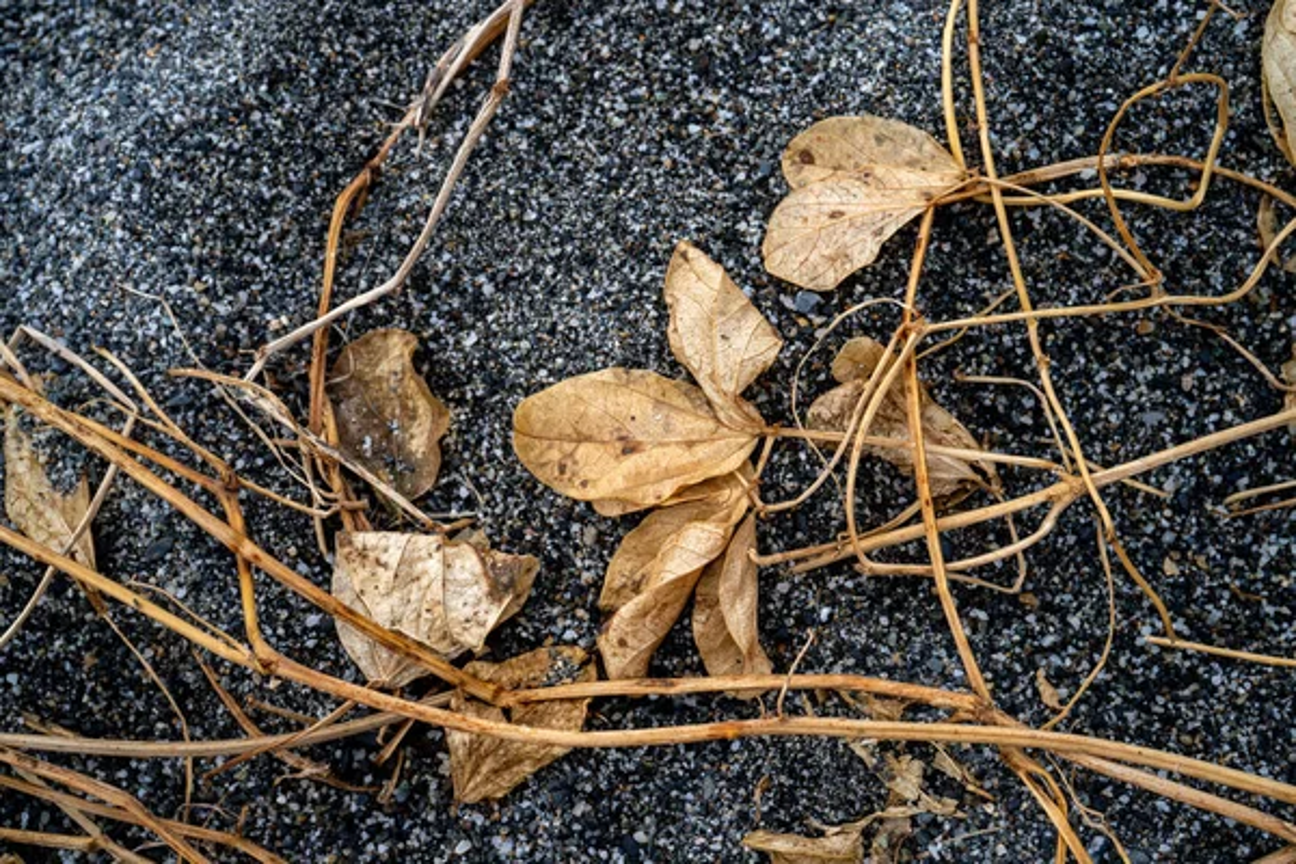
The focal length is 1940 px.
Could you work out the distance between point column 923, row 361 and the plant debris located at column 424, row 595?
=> From point column 923, row 361 to the plant debris located at column 424, row 595 it is 147 millimetres.
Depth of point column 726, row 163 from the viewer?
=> The distance from the camera to point column 726, row 163 comes out to 536 millimetres.
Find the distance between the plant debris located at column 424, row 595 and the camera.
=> In camera coordinates, the plant debris located at column 424, row 595 has a depth of 511 millimetres.
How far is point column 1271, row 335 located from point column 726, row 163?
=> The distance separating point column 1271, row 335 and point column 726, row 163 is roughly 154 millimetres.
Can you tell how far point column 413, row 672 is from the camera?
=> The distance from the camera to point column 413, row 672 is 517 millimetres.
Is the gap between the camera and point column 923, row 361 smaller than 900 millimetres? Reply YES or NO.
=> YES
